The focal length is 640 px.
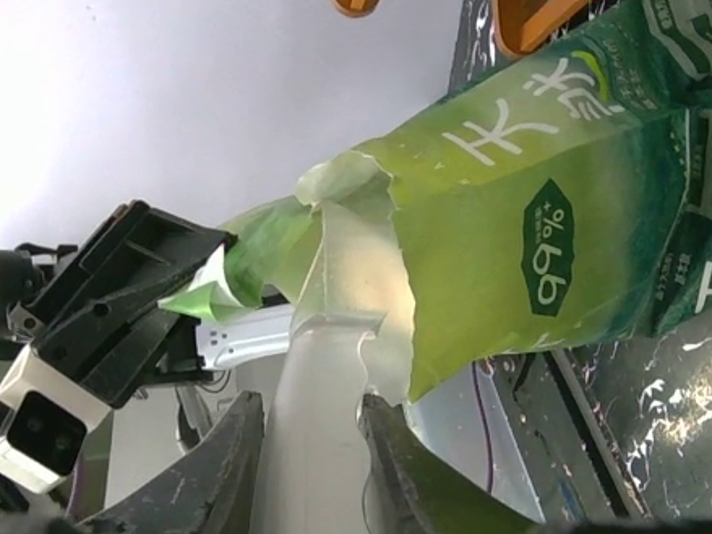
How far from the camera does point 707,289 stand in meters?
0.275

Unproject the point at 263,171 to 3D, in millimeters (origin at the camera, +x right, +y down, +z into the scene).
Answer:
(-128, -131, 885)

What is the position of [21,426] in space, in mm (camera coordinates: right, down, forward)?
(-175, 83, 316)

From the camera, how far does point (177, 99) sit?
31.05 inches

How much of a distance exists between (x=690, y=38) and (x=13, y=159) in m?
0.804

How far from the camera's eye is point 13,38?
2.318 ft

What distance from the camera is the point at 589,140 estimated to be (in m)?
0.225

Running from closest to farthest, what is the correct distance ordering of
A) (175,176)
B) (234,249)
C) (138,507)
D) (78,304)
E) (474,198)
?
1. (138,507)
2. (474,198)
3. (234,249)
4. (78,304)
5. (175,176)

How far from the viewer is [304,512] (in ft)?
0.375

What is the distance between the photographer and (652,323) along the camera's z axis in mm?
288

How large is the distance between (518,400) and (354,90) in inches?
16.89

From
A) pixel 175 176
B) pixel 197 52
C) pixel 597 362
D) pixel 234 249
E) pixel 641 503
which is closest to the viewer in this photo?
pixel 234 249

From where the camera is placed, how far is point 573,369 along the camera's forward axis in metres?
0.541

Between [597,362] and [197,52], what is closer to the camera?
[597,362]

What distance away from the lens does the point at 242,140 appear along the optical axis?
84.5cm

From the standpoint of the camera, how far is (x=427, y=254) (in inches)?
8.10

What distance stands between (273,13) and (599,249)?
596 millimetres

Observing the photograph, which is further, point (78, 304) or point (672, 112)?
point (78, 304)

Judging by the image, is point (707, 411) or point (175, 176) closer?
point (707, 411)

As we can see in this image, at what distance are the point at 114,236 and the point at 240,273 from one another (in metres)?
0.120

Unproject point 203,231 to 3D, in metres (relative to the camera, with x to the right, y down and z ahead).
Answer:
(-0.077, -0.018, 0.319)

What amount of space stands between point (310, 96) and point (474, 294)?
646 millimetres

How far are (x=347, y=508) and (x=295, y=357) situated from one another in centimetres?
4.4
